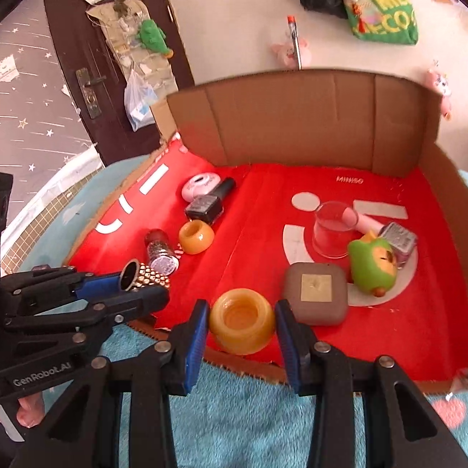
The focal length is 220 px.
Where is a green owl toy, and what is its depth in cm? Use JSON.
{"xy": [372, 267], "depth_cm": 13.4}
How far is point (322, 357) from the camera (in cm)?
7.2
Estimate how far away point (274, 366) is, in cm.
12.3
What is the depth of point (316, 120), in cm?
22.7
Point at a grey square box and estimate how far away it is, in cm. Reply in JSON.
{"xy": [315, 293], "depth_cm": 14.6}
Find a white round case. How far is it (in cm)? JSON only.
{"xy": [201, 186], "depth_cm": 26.0}
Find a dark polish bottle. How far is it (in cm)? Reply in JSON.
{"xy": [209, 206], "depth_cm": 23.3}
